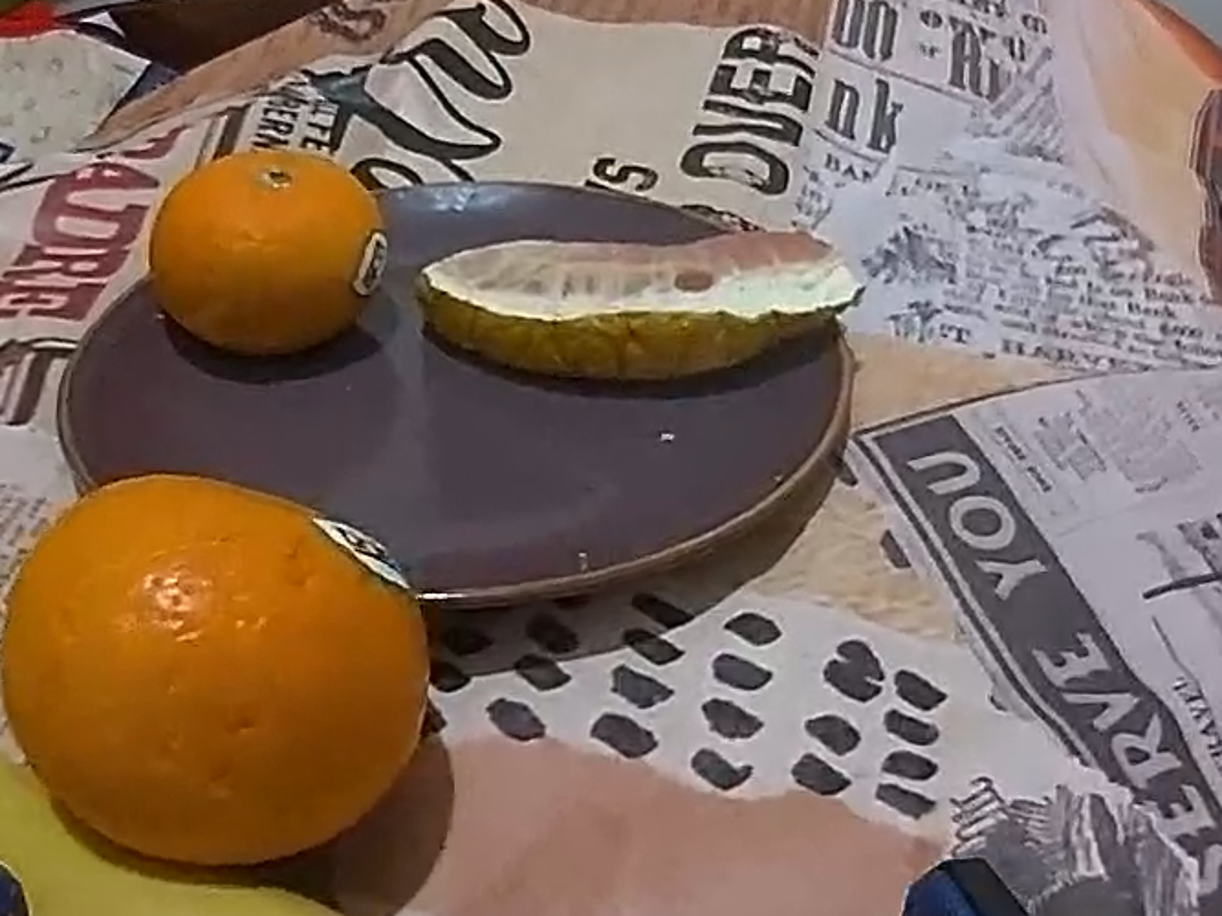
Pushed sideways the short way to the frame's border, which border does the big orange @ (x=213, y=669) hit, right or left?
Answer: left
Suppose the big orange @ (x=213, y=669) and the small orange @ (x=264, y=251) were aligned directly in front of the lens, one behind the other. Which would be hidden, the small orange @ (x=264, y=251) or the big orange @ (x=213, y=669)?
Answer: the small orange
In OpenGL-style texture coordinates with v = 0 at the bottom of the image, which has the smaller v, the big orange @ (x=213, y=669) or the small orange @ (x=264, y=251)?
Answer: the big orange
